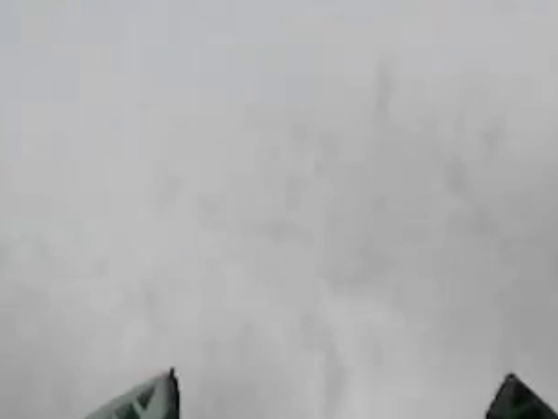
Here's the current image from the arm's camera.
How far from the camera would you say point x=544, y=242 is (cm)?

20.9

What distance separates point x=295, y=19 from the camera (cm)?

25.6

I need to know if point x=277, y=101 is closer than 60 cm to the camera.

yep

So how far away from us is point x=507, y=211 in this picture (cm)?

21.4

